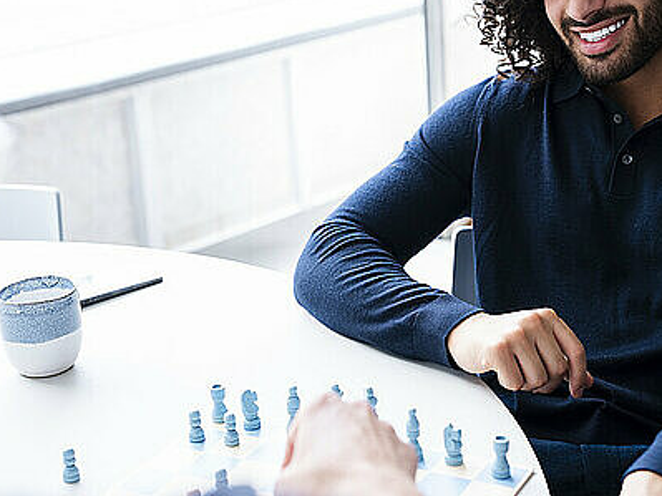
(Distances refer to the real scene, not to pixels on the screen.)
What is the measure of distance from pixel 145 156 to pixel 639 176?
1949 mm

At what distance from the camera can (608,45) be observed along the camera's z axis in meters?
1.54

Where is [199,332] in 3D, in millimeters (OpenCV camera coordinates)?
(-163, 105, 1408)

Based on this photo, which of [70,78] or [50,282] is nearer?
[50,282]

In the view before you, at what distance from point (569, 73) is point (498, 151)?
165mm

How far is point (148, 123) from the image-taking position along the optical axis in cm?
319

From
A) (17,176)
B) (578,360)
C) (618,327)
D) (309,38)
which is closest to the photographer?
(578,360)

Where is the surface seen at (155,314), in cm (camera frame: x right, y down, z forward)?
(-23, 9, 147)

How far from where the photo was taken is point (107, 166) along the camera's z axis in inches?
124

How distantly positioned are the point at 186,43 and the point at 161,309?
192cm

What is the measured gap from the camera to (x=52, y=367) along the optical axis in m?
1.30

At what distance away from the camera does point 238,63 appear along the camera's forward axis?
3.37m

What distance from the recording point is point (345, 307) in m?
1.37

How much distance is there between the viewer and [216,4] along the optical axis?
3365mm

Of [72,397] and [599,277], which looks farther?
[599,277]

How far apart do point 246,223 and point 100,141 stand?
2.17 ft

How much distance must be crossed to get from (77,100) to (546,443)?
6.25 ft

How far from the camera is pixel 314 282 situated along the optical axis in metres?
1.44

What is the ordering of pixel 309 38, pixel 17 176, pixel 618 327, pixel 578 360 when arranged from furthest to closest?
pixel 309 38 > pixel 17 176 > pixel 618 327 > pixel 578 360

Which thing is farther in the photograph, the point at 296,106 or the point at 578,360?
the point at 296,106

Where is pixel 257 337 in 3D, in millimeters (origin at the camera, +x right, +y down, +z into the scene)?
(-89, 110, 1385)

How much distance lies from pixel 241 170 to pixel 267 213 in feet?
0.69
